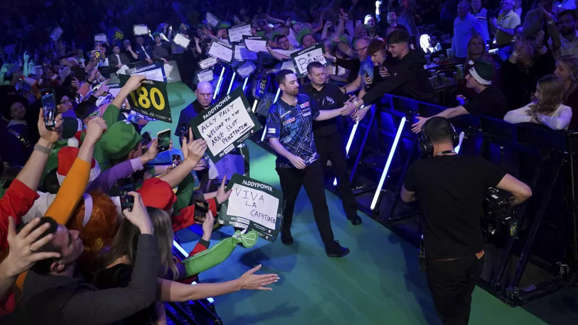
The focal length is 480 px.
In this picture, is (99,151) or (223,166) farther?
(223,166)

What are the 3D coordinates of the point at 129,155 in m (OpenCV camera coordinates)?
(-1.47, -0.07, 4.45)

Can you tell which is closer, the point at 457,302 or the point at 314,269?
the point at 457,302

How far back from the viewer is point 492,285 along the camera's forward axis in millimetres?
4512

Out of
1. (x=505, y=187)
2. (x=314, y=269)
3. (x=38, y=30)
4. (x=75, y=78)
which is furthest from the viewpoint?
(x=38, y=30)

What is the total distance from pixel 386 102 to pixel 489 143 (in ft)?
6.02

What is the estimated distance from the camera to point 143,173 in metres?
4.55

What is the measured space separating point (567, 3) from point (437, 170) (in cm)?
693

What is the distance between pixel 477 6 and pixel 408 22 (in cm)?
159

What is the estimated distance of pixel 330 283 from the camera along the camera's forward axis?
5094 mm

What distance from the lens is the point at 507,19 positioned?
867 centimetres

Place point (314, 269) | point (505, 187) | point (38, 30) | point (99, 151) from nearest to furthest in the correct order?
point (505, 187) < point (99, 151) < point (314, 269) < point (38, 30)

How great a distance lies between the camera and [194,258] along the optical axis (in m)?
3.36

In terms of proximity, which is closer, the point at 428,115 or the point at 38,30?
the point at 428,115

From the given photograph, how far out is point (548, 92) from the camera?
4285 millimetres

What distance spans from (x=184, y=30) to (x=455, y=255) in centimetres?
1441

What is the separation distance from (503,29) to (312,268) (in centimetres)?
580

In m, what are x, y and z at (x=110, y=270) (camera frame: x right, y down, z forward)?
(-0.96, 0.58, 2.60)

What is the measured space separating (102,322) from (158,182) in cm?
138

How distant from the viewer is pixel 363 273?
205 inches

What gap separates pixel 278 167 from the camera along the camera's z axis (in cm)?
550

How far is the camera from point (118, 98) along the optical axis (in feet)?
12.8

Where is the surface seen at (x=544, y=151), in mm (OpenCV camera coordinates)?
(2318, -97, 4363)
